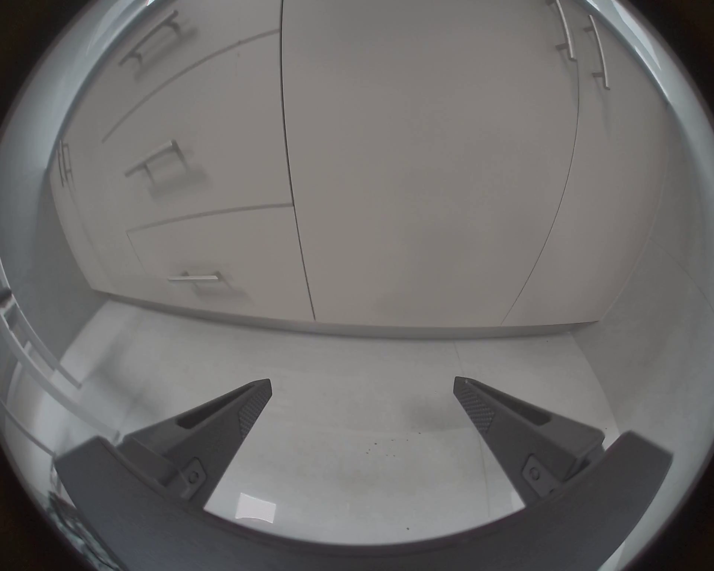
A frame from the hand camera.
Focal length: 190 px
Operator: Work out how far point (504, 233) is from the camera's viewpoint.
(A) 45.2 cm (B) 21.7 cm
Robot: (B) 21.7 cm
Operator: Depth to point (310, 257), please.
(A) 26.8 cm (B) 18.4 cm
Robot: (A) 26.8 cm
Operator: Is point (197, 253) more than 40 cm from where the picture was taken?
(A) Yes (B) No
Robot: (B) No
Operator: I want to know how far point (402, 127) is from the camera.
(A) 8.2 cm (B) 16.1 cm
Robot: (B) 16.1 cm
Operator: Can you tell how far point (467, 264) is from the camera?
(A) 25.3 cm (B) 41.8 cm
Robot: (A) 25.3 cm
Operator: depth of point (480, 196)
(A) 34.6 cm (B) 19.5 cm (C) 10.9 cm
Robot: (B) 19.5 cm
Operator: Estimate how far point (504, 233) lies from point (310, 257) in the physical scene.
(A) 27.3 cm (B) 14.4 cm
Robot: (A) 27.3 cm
